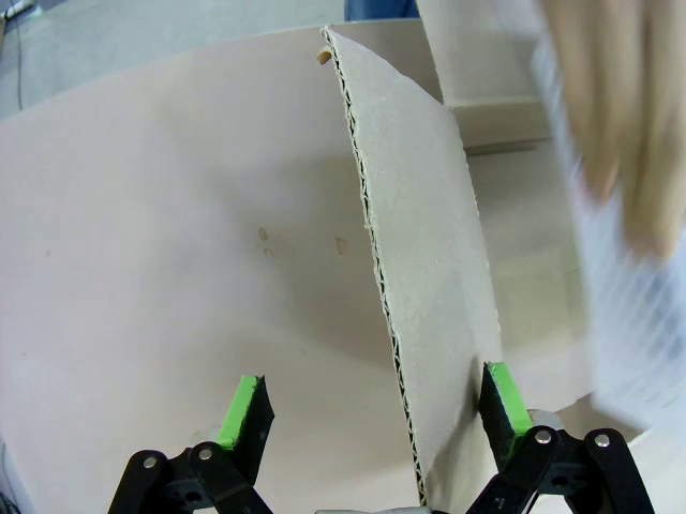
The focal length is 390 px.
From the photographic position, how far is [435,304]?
4.84 inches

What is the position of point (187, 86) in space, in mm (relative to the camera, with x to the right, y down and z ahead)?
(-126, -143, 275)

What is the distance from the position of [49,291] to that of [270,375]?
0.200 m

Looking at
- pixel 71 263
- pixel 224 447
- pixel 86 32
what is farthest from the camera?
pixel 86 32

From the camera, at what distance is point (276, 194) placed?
282mm

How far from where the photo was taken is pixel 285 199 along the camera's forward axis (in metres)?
0.283

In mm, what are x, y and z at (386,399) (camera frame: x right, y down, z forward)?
(34, 107, 288)

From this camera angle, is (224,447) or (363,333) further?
(363,333)

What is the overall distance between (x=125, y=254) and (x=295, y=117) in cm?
16.9

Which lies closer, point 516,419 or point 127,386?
point 516,419

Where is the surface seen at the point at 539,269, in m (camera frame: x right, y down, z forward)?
(0.168, 0.006, 0.304)

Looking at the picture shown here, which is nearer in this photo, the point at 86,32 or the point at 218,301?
the point at 218,301

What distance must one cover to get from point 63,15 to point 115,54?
1.379ft

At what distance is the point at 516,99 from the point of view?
0.202 metres

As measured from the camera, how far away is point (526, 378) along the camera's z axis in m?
0.300

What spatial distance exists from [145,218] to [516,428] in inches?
10.91

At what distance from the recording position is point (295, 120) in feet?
0.935

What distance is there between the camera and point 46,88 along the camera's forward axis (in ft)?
3.474

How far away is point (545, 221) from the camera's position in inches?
12.01

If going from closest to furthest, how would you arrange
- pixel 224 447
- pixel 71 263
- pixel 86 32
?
pixel 224 447 < pixel 71 263 < pixel 86 32

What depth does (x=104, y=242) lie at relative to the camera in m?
0.266

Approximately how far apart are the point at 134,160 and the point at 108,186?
1.18 inches

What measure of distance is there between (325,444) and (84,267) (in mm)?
238
